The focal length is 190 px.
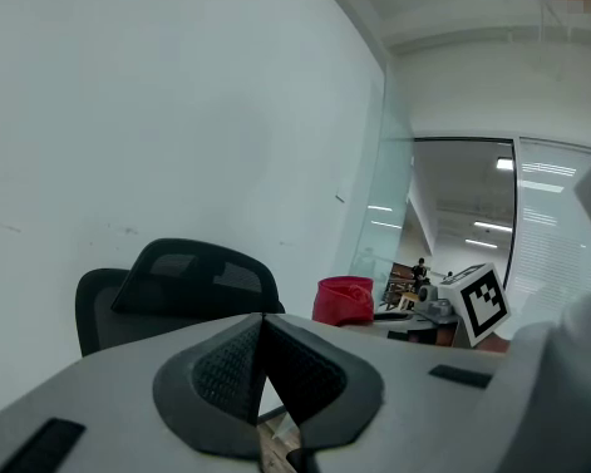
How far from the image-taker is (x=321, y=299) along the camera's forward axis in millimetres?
225

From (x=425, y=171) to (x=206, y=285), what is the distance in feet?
10.532

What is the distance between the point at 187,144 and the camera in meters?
0.385

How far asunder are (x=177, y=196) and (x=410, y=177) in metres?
1.779

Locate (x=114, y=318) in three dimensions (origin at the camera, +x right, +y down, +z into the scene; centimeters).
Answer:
(-36.3, 18.2, 27.2)

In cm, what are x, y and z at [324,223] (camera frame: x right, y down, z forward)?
(12.8, -5.5, 84.3)

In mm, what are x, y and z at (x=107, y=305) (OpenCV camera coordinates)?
(-378, 156, 266)

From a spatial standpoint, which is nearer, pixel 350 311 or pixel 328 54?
pixel 350 311

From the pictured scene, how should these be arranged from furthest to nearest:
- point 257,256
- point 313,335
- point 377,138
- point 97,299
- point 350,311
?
point 377,138 → point 257,256 → point 97,299 → point 350,311 → point 313,335

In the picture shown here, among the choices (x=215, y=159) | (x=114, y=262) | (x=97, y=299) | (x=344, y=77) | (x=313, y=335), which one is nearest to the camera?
(x=313, y=335)

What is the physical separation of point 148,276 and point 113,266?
14.9 cm

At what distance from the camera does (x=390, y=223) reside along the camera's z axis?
135.8cm

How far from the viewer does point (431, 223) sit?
429.3 cm

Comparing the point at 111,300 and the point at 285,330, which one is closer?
the point at 285,330

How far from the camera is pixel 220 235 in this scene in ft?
1.645

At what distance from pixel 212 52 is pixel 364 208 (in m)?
1.038

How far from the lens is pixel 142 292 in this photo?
271 millimetres

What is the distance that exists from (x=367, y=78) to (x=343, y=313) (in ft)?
4.528

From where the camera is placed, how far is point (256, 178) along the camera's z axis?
0.552 metres

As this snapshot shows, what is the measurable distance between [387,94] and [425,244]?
4.973 metres

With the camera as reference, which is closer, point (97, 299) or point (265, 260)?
point (97, 299)

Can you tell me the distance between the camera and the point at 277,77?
525 mm

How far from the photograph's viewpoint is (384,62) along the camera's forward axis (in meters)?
1.180
